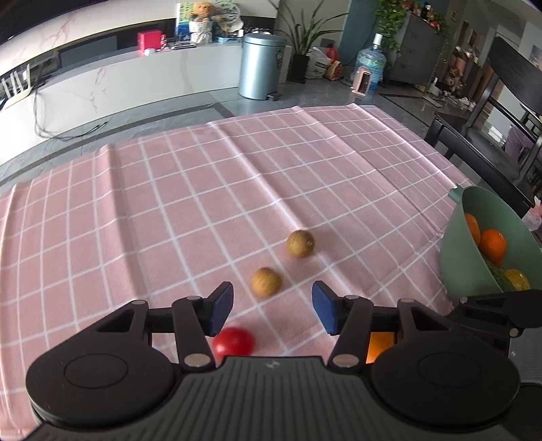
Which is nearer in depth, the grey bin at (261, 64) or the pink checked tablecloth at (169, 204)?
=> pink checked tablecloth
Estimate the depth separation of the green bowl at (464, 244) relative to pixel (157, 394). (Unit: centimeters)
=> 14.6
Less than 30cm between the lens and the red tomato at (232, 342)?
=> Yes
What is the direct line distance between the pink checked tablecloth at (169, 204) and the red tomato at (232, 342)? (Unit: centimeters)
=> 16.7
